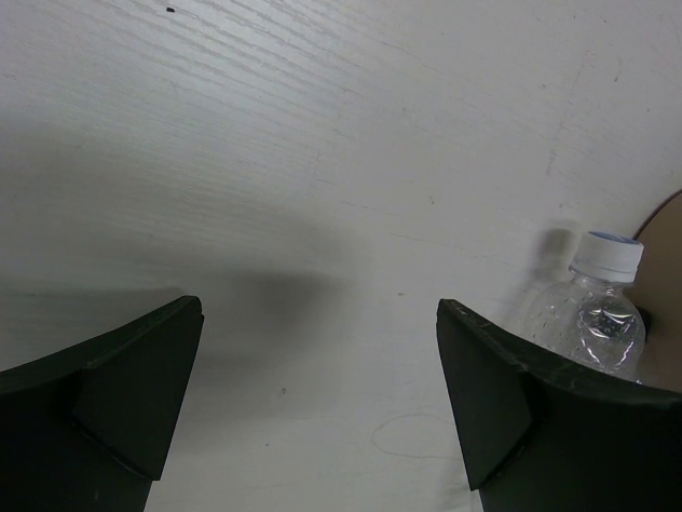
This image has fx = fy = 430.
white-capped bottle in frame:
Yes.
